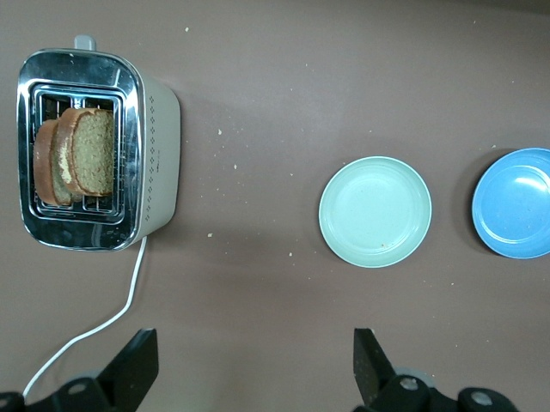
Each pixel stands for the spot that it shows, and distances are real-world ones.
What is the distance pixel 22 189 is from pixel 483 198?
0.709m

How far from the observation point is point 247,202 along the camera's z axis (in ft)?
1.970

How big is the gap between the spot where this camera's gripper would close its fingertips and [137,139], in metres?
0.328

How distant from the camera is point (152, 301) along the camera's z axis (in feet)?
2.060

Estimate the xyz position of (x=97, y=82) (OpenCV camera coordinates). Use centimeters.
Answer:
(-21.5, -15.1, 39.3)

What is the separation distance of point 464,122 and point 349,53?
0.236 m

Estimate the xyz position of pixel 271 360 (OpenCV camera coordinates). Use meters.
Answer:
(-0.012, 0.297, 0.649)

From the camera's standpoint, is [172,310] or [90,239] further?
[172,310]

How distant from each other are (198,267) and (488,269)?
0.544 meters

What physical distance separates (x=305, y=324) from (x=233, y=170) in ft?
1.054

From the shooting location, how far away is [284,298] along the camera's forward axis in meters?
0.629

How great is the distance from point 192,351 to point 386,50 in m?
0.656

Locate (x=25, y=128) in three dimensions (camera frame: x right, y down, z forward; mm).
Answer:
(-308, -99, 402)

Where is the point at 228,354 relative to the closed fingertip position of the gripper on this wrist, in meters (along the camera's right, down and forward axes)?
(-0.087, 0.220, 0.482)

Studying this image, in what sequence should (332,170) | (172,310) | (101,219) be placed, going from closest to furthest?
(101,219), (332,170), (172,310)

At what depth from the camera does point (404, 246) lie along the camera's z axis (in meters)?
0.602

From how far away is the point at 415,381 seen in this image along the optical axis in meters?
0.104

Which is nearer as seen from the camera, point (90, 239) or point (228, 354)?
point (90, 239)

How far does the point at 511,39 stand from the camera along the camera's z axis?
0.561 metres

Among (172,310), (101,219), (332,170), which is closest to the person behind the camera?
(101,219)

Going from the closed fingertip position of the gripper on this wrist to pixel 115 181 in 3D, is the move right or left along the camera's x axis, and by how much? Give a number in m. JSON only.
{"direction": "left", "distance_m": 0.193}

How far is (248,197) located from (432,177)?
0.333 meters

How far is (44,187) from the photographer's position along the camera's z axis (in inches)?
14.81

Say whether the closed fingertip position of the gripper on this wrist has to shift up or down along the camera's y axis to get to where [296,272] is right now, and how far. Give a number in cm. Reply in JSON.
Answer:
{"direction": "down", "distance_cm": 5.5}

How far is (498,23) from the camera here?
0.557 meters

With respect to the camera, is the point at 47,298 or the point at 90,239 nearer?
the point at 90,239

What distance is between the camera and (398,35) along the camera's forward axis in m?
0.559
